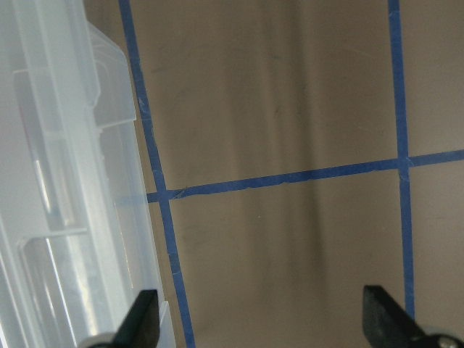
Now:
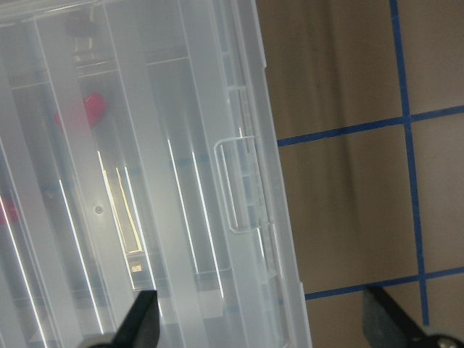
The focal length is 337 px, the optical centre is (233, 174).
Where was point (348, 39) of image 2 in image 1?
[323, 43]
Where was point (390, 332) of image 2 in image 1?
on the gripper
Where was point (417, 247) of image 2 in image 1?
hidden
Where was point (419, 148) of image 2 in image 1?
[419, 203]
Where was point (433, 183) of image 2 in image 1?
[436, 251]
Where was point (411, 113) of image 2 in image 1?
[410, 154]
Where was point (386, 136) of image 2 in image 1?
[372, 185]
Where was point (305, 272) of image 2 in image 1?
out of view
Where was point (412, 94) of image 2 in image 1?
[413, 128]
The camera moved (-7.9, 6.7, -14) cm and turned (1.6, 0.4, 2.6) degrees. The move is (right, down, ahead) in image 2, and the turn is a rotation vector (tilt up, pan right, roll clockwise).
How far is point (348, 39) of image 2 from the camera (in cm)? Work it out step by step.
Match in image 1: (323, 43)
Lens distortion: small
Without the rotation = (323, 43) rotated by (-1.6, -0.4, -2.6) degrees = (314, 50)
Disparity in x = 314 - 348 = -34 px
Pixels from centre = 314 - 233 = 81 px
Depth = (focal length * move right - pixels from centre * move ahead) / disparity = (337 * (-7.9) - 81 * (-14)) / (-34) = (-2662.3 - (-1134)) / (-34) = -1528.3 / (-34) = 44.9 cm
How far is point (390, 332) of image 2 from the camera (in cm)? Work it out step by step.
Match in image 1: it moves with the camera, so can't triangulate
Depth by eye ~ 11.9 cm
